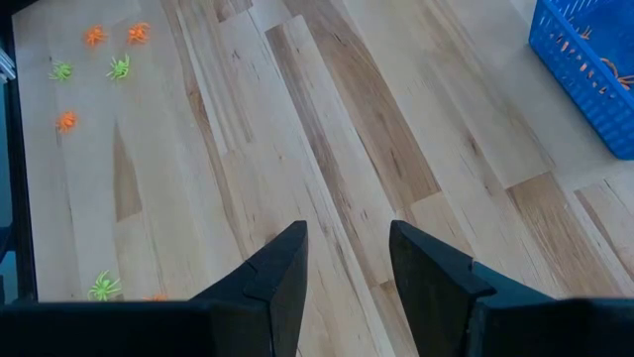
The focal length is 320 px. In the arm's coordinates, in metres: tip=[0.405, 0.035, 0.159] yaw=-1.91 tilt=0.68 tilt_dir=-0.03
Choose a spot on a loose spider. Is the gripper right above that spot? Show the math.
Loose spider: pixel (119, 67)
Spot straight below the gripper: (385, 257)
Error right in the image: about -0.296 m
Error up in the image: about 0.219 m
Image right, in the arm's axes = (cos(yaw), sin(yaw)) = (cos(-1.91), sin(-1.91)) = (-0.333, -0.943)
Image up, in the arm's axes = (-sin(yaw), cos(yaw)) = (0.943, -0.333)
Move = error right * image right + error up * image up = -0.296 * (-0.333, -0.943) + 0.219 * (0.943, -0.333) = (0.305, 0.206) m
Target = tip + move = (0.405, 0.035) + (0.305, 0.206) = (0.710, 0.241) m
Length of the move = sqrt(0.305^2 + 0.206^2) = 0.368 m
Lined up (within 0.02 m)? 0.368 >= 0.02, so no
